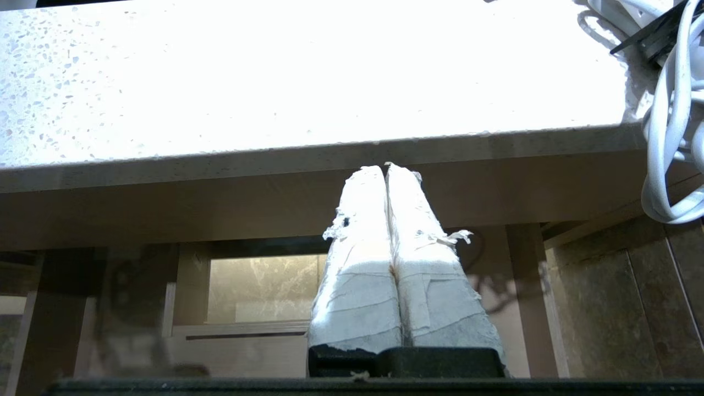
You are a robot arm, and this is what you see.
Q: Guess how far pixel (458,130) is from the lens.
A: approx. 17.4 centimeters
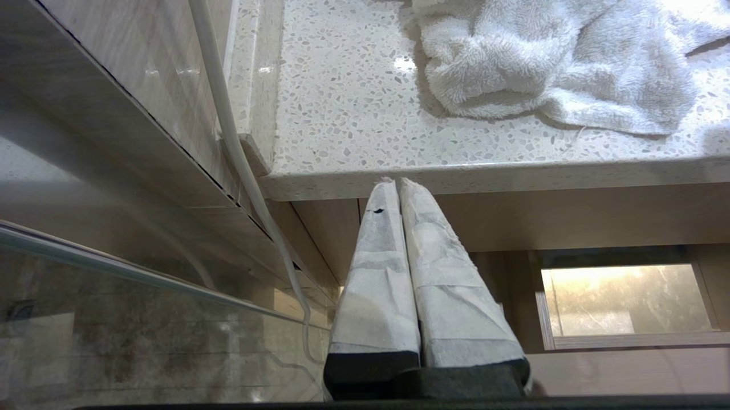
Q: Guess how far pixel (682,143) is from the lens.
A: approx. 24.3 centimeters
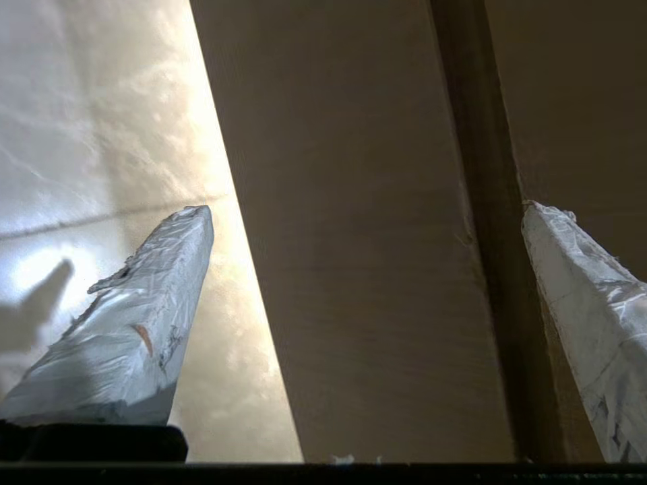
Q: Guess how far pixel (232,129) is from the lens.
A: approx. 45.5 centimeters
